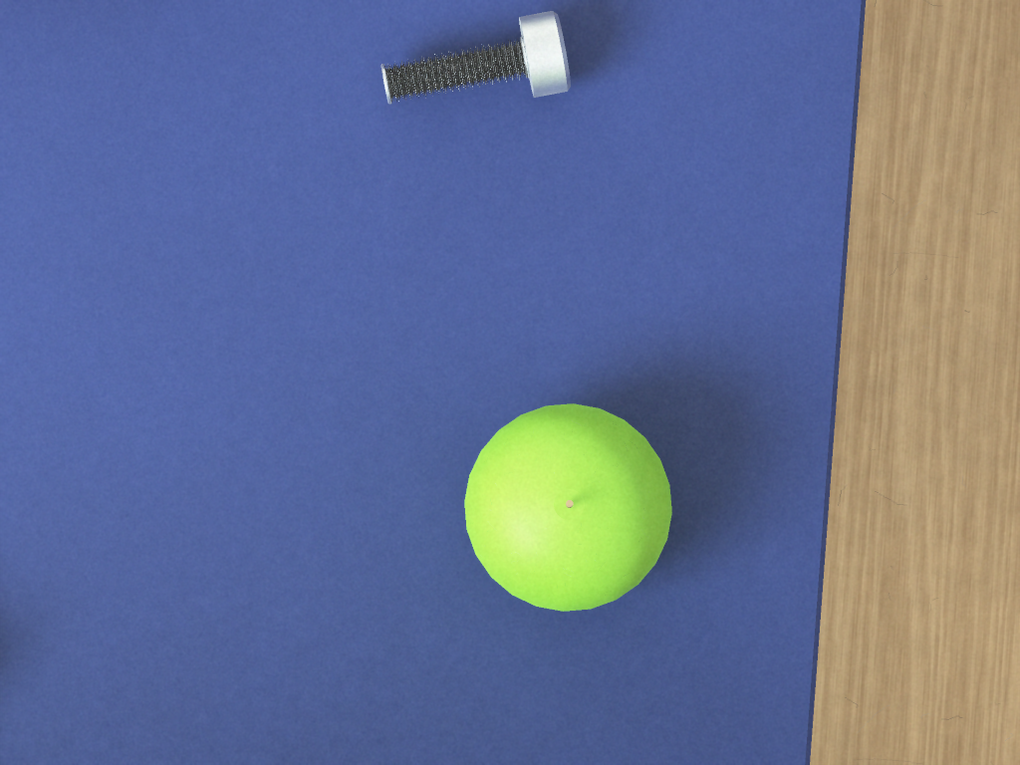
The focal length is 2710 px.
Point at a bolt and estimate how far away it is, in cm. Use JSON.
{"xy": [525, 57], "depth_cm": 100.1}
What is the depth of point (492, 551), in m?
0.956
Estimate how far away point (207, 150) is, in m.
1.023
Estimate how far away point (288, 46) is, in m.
1.026
